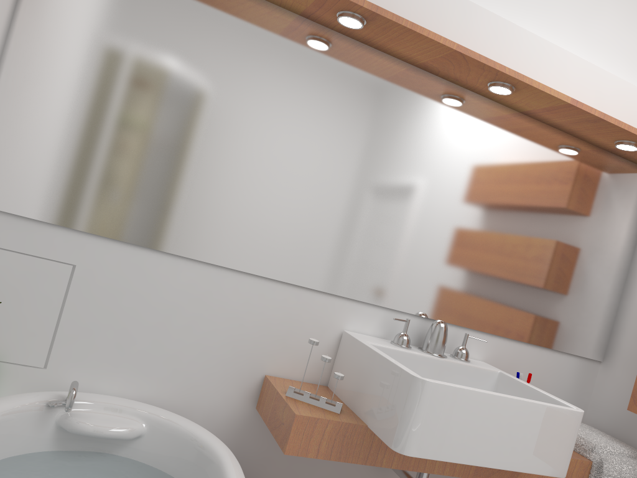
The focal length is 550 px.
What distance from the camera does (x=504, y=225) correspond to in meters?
2.23

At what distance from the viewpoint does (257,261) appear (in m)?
1.89

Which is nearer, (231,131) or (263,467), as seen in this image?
(231,131)

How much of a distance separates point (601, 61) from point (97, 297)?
7.17ft

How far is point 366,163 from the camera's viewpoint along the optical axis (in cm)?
199

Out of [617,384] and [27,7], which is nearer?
[27,7]

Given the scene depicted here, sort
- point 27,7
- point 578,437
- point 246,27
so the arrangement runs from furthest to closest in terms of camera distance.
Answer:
point 578,437
point 246,27
point 27,7

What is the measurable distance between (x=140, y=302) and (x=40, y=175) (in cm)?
49

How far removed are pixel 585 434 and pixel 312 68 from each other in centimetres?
176

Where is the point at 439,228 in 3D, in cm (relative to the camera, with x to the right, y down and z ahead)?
(47, -4, 212)

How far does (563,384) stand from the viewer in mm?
2425

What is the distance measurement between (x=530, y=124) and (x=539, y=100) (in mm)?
223

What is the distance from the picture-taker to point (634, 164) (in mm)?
2433

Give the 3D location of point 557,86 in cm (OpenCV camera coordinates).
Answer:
(91, -58, 209)

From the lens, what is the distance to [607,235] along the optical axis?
2418mm

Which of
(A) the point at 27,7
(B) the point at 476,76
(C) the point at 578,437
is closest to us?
(A) the point at 27,7

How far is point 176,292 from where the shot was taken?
71.4 inches

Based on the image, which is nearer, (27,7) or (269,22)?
(27,7)

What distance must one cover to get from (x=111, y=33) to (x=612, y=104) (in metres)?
1.87

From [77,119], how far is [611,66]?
212 centimetres

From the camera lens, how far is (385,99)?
200 centimetres

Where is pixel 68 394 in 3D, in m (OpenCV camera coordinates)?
(-0.73, 0.45, 1.61)

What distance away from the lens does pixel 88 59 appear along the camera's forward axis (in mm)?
1653
